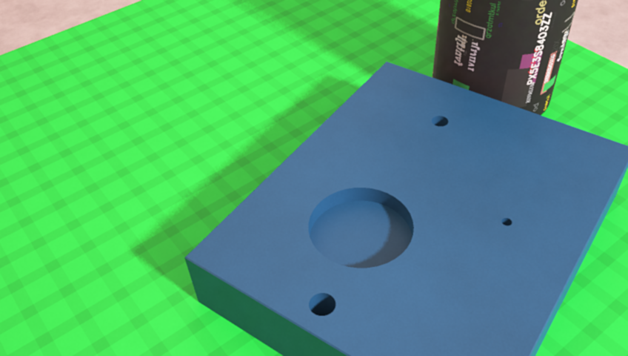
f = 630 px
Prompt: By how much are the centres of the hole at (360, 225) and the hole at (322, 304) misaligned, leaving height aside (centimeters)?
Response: 4.0 cm.

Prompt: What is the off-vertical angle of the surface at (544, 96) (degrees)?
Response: 0 deg.

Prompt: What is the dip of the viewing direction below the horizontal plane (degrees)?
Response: 45 deg.

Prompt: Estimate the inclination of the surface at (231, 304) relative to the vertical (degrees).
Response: 0 deg.

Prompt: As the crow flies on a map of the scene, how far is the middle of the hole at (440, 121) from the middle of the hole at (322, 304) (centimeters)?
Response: 11.5 cm.

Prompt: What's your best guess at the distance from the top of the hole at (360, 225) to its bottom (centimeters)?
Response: 0.8 cm.

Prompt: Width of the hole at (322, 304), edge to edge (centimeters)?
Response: 1.0 cm.

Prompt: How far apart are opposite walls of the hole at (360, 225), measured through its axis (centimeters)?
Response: 4.3 cm.

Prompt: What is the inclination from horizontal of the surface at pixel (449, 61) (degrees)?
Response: 90 deg.

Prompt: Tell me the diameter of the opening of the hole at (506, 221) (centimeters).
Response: 0.4 cm.

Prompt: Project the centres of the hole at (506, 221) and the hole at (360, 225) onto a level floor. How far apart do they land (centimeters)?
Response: 5.9 cm.

